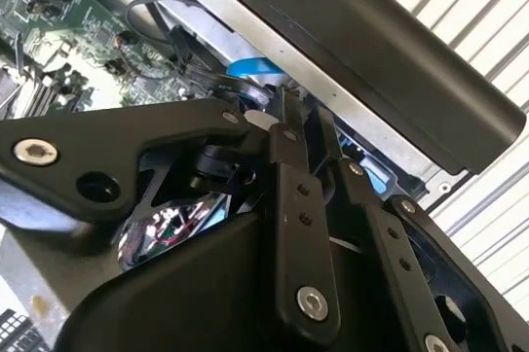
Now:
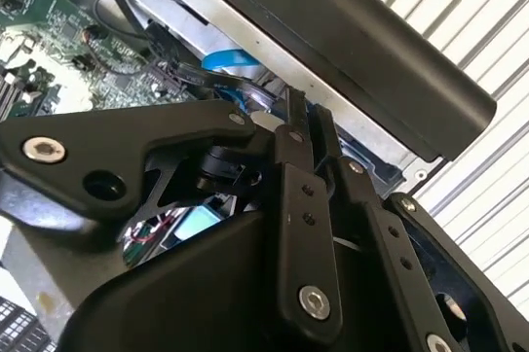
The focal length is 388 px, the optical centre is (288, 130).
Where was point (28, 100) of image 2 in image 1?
[63, 102]
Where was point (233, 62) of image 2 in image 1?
[257, 70]
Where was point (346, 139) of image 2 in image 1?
[368, 149]
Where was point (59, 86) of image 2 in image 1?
[92, 89]
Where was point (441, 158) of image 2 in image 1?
[466, 172]
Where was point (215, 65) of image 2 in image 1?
[241, 72]
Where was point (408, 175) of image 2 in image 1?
[431, 187]
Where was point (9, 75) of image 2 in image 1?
[46, 78]
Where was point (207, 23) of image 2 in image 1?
[232, 31]
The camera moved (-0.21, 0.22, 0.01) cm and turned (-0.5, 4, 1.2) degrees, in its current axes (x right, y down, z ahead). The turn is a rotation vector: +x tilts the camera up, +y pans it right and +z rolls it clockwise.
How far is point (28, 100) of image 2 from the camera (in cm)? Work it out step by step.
In image 1: (63, 102)
Lens distortion: small
Corrected for the turn = (63, 102) rotated by (0.5, -4, -1.2) degrees = (24, 102)
Shift in x = 24 - 28 = -4 px, too small to triangulate
Estimated depth ≈ 32.7 cm
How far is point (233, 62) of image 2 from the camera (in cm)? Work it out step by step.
In image 1: (257, 70)
Lens distortion: small
Corrected for the turn = (257, 70) rotated by (0.5, -4, -1.2) degrees = (228, 67)
Shift in x = 228 - 233 = -5 px, too small to triangulate
Estimated depth ≈ 16.9 cm
